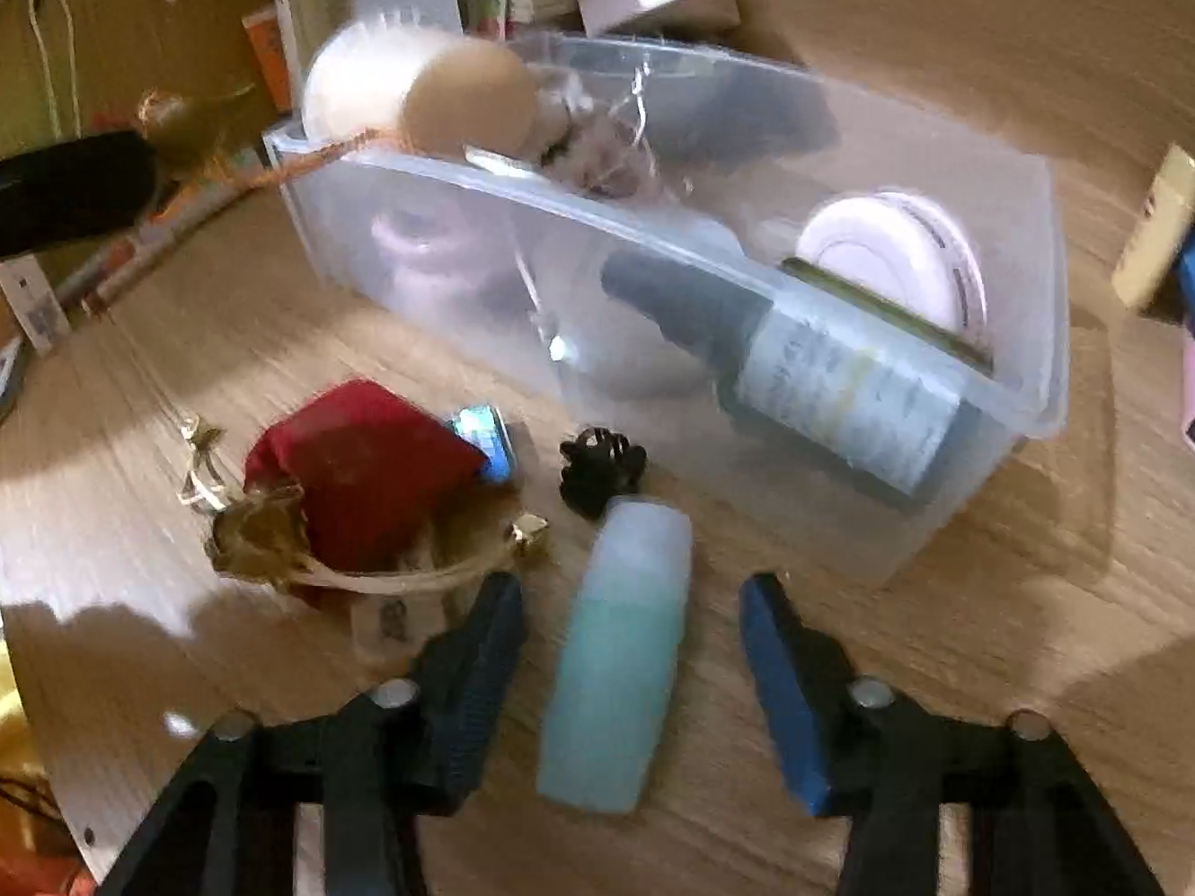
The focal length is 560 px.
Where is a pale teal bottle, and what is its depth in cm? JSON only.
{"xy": [604, 718], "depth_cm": 9.9}
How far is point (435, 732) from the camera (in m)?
0.07
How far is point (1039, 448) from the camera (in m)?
0.15
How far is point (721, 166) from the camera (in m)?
0.24
